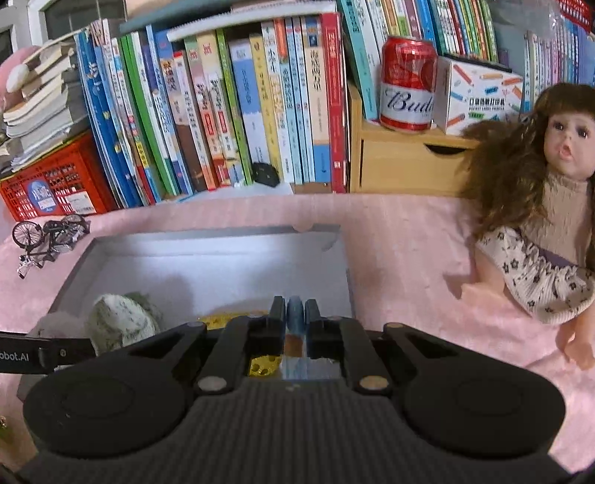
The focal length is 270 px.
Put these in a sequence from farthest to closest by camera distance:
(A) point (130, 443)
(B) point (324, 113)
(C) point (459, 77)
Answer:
(B) point (324, 113), (C) point (459, 77), (A) point (130, 443)

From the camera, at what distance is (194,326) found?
3.41 inches

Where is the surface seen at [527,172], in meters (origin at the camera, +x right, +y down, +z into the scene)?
(0.219, -0.060, 0.186)

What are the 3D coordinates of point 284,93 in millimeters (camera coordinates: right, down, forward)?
(-12, -179, 314)

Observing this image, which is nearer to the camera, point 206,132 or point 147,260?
point 147,260

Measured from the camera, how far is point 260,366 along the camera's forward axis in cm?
15.9

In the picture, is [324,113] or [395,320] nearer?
[395,320]

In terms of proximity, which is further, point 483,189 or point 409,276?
point 483,189

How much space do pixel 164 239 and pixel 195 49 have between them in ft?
0.773

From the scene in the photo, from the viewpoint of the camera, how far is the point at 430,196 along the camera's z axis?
336 mm

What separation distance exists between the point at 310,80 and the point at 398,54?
113 mm

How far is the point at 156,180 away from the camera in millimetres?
382

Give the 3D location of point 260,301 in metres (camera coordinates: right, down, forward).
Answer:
(-0.029, 0.057, 0.241)

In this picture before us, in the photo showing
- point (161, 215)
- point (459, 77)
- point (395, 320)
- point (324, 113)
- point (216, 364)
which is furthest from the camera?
point (161, 215)

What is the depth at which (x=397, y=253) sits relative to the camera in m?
0.272

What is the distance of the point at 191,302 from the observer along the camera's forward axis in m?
0.245

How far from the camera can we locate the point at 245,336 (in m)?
0.080

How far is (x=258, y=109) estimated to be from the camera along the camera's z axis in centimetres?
33.8

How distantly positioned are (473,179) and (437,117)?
3.83 inches

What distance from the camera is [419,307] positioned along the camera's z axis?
22.3 cm

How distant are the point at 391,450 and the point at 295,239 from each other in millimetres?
239

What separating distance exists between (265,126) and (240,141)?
1.65 inches

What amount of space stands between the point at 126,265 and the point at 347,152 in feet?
0.994
